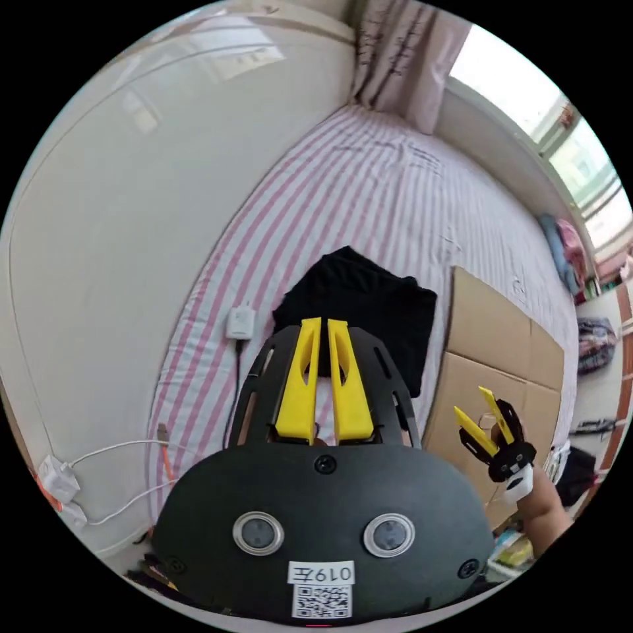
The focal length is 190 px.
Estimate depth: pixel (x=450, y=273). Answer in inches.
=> 21.1 inches
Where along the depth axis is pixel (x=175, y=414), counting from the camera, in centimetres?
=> 33.5 centimetres
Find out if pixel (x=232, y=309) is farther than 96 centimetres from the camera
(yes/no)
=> no
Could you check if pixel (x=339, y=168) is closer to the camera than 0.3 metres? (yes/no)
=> no
